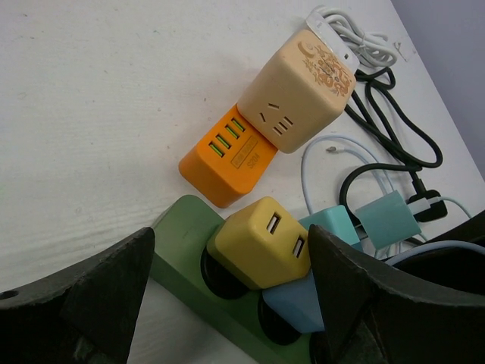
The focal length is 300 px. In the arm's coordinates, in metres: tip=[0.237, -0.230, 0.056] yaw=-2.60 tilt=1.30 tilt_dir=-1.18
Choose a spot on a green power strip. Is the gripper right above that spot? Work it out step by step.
Green power strip: pixel (184, 229)
Spot straight below the gripper: (230, 233)
Offset right in the picture ≈ -0.014 m
Offset up in the picture ≈ 0.007 m
Picture right, in the arm's axes = (cos(yaw), sin(yaw)) = (cos(-2.60), sin(-2.60)) = (-0.857, -0.516)
Picture up, in the arm's axes = (-sin(yaw), cos(yaw)) = (0.516, -0.857)
Move = offset right × picture right + offset up × picture up = -0.014 × (-0.857, -0.516) + 0.007 × (0.516, -0.857) = (0.016, 0.001) m
Target = tip + move = (0.237, -0.230) + (0.016, 0.001) = (0.253, -0.229) m
Length of the move = √(0.016² + 0.001²) = 0.016 m
Lined up (within 0.02 m)? 0.016 < 0.02, so yes
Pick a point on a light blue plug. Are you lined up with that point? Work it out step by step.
Light blue plug: pixel (293, 299)
Spot straight below the gripper: (230, 233)
Offset right in the picture ≈ 0.038 m
Offset up in the picture ≈ -0.031 m
Picture right, in the arm's axes = (cos(yaw), sin(yaw)) = (cos(-2.60), sin(-2.60)) = (-0.857, -0.516)
Picture up, in the arm's axes = (-sin(yaw), cos(yaw)) = (0.516, -0.857)
Move = offset right × picture right + offset up × picture up = 0.038 × (-0.857, -0.516) + (-0.031) × (0.516, -0.857) = (-0.049, 0.007) m
Target = tip + move = (0.237, -0.230) + (-0.049, 0.007) = (0.188, -0.223) m
Length of the move = √((-0.049)² + 0.007²) = 0.049 m
Lined up (within 0.02 m)? 0.049 ≥ 0.02, so no
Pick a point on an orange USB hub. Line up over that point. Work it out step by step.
Orange USB hub: pixel (226, 163)
Spot straight below the gripper: (230, 233)
Offset right in the picture ≈ 0.010 m
Offset up in the picture ≈ 0.056 m
Picture right, in the arm's axes = (cos(yaw), sin(yaw)) = (cos(-2.60), sin(-2.60)) = (-0.857, -0.516)
Picture up, in the arm's axes = (-sin(yaw), cos(yaw)) = (0.516, -0.857)
Move = offset right × picture right + offset up × picture up = 0.010 × (-0.857, -0.516) + 0.056 × (0.516, -0.857) = (0.020, -0.053) m
Target = tip + move = (0.237, -0.230) + (0.020, -0.053) = (0.257, -0.283) m
Length of the move = √(0.020² + (-0.053)²) = 0.057 m
Lined up already (within 0.02 m)? 0.057 ≥ 0.02, so no
